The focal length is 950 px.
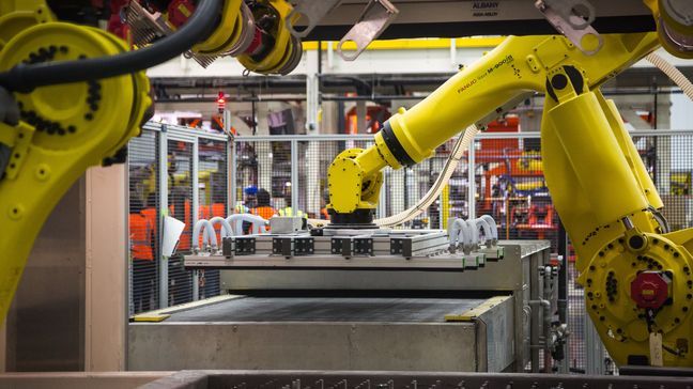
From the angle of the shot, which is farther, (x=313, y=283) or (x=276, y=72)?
(x=313, y=283)

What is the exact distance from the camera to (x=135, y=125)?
1863mm

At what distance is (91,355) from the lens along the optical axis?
3.87 metres

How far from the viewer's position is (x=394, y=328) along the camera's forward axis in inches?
168

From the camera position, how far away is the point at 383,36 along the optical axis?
3.94 metres

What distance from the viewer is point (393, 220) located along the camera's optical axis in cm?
699

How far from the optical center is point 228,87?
14047 millimetres

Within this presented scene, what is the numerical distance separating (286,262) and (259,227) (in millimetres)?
1173

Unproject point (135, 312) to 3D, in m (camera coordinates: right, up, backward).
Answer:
(-1.29, -0.72, -5.79)

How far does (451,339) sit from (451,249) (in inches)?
29.4

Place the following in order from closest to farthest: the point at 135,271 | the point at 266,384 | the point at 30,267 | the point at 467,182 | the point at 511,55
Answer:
the point at 266,384 → the point at 30,267 → the point at 511,55 → the point at 135,271 → the point at 467,182

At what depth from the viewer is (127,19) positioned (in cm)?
303

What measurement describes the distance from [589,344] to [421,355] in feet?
10.2

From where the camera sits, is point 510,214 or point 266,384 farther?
point 510,214

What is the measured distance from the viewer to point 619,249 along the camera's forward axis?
446 centimetres

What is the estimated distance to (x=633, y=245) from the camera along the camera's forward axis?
4.39 metres

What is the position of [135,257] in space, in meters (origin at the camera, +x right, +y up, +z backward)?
(-1.27, -0.38, -5.70)

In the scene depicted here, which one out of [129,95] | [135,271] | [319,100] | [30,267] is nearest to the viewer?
[129,95]

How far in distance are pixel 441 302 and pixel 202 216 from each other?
2141mm

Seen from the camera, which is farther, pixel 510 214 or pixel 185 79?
pixel 185 79

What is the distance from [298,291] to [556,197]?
68.8 inches

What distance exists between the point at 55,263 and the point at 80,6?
207 centimetres

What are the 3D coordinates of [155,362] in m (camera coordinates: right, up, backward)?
(-0.88, -0.77, -4.36)
